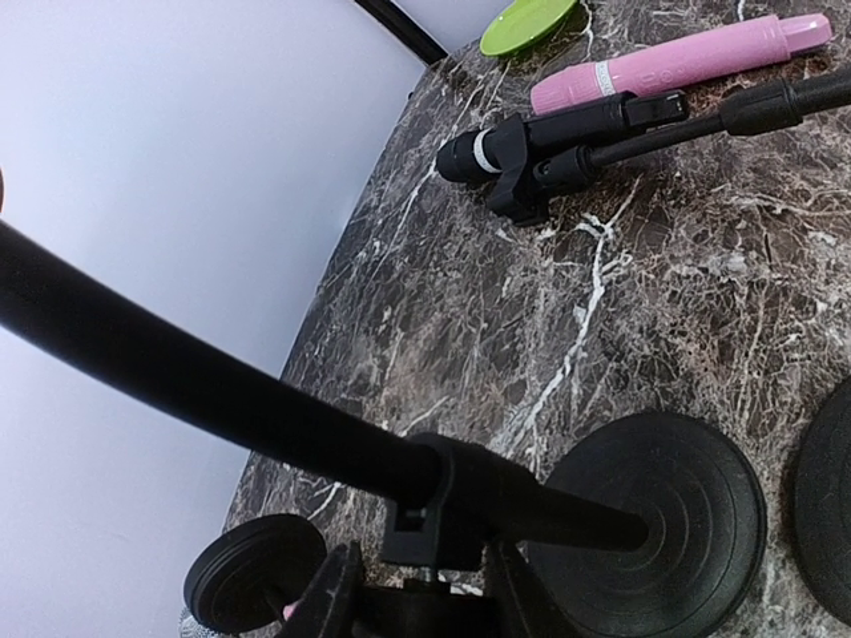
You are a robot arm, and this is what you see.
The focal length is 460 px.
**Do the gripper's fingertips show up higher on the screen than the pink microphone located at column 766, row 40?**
No.

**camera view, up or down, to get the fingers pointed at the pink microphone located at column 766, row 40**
Up.

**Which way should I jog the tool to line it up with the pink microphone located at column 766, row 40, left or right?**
Right.

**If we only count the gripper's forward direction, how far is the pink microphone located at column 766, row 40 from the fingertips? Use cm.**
Around 18.2cm.

